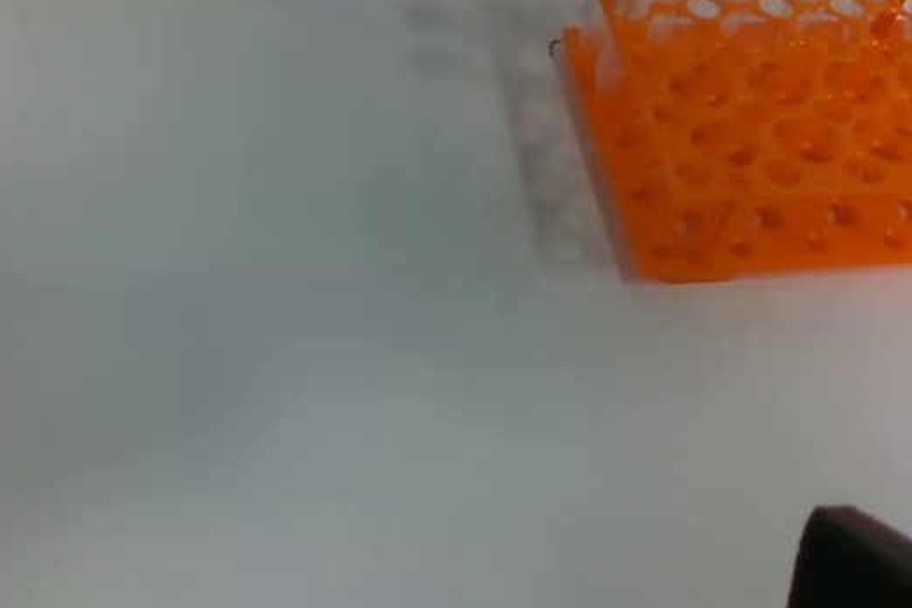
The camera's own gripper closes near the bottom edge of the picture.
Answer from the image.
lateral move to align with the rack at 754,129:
17.7 centimeters to the right.
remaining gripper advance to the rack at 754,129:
37.5 centimeters.
